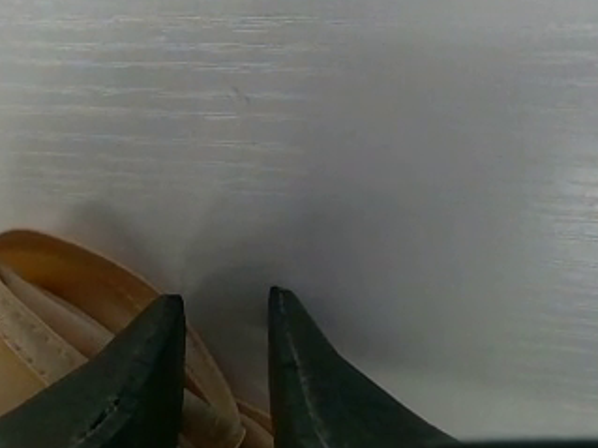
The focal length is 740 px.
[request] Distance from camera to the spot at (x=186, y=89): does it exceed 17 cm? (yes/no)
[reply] no
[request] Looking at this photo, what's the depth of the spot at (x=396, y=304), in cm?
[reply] Roughly 14.4 cm.
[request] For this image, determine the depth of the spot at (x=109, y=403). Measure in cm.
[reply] Around 8.9 cm.
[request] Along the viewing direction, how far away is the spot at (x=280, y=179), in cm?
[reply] That's 13.8 cm.
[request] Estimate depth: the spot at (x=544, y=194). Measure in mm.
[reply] I'd estimate 129 mm.
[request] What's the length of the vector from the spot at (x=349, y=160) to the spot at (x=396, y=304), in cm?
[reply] Somewhere around 3.1 cm.
